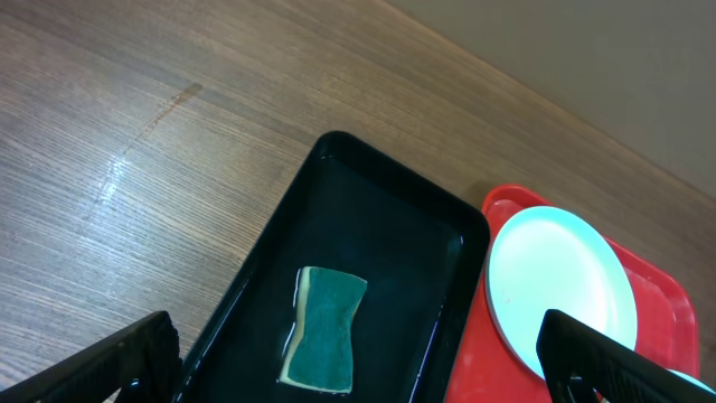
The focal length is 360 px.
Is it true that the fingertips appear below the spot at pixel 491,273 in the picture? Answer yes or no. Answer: yes
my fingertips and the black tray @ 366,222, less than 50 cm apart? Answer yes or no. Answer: yes
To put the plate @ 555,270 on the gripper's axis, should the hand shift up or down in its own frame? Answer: down
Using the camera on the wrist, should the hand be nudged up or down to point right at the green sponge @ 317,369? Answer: down
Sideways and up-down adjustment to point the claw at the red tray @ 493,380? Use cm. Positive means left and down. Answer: [-12.7, 22.5]
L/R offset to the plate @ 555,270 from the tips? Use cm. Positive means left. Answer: -21.8
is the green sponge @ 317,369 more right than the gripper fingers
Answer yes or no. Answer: no
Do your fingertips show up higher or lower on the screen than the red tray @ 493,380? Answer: higher
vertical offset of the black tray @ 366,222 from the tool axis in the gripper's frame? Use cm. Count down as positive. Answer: 9.9
